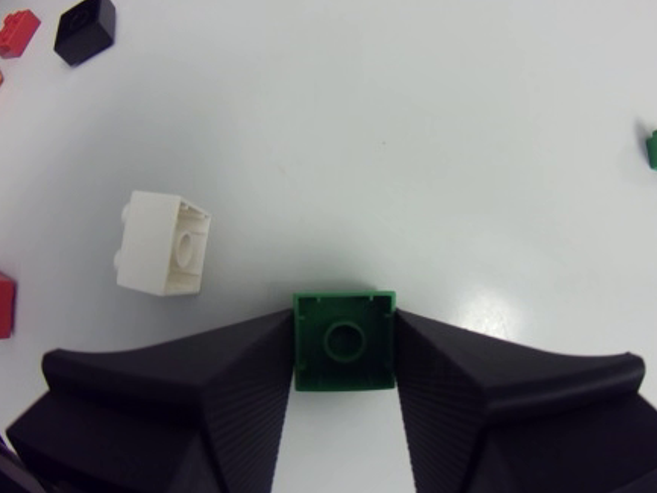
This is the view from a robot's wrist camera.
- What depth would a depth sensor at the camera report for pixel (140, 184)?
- 5.2 inches.
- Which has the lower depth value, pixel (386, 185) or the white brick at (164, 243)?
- The white brick at (164, 243).
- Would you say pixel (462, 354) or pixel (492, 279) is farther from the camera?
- Pixel (492, 279).
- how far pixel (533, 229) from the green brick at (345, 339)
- 3.6 inches.
